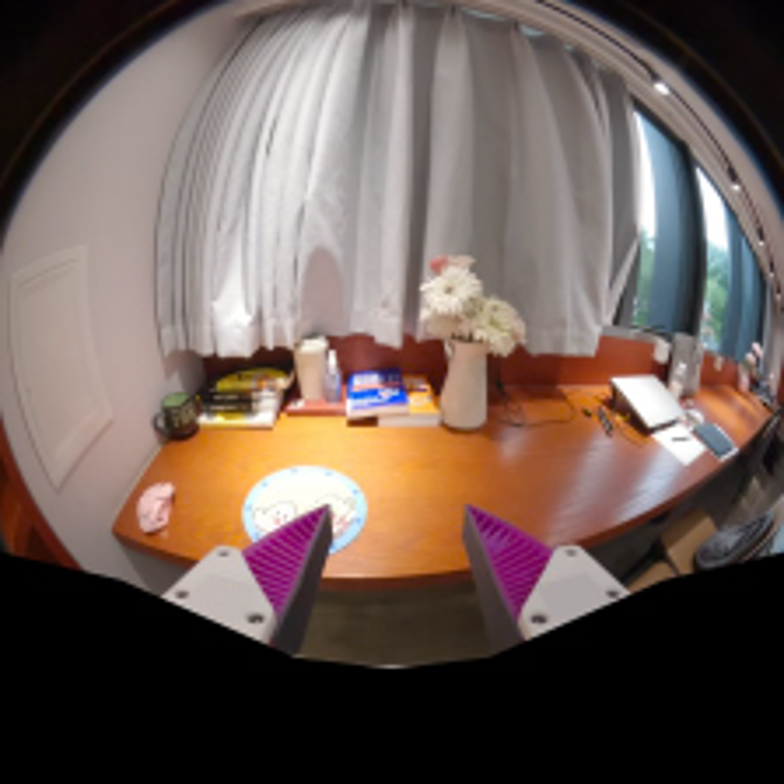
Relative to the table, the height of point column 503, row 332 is 10.2 inches.
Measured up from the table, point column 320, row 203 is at 20.1 inches.
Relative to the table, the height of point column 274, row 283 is 13.3 inches.
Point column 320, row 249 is 15.9 inches above the table.
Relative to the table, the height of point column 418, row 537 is 0.0 inches.
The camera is 16.2 inches above the table.
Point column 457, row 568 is 0.0 inches above the table.
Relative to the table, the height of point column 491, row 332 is 10.1 inches.
